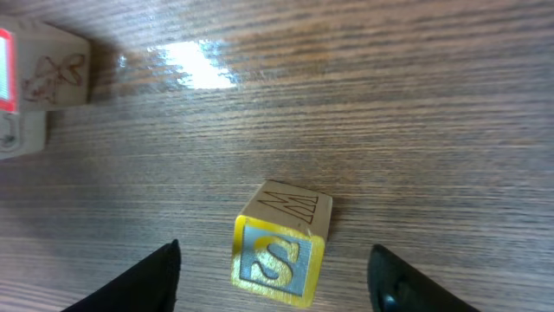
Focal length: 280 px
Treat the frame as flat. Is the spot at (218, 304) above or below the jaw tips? In the frame, the spot at (218, 304) is below the jaw tips.
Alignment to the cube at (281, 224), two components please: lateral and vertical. Roughly 0.3 centimetres right and 1.5 centimetres up.
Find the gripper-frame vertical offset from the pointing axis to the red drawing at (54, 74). Shift 5.4 centimetres up to line up.
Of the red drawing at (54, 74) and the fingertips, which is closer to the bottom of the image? The fingertips are closer to the bottom edge than the red drawing at (54, 74).
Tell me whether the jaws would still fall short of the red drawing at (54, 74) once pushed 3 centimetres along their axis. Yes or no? yes
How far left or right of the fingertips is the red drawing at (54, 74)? Looks like 8.7 centimetres left.
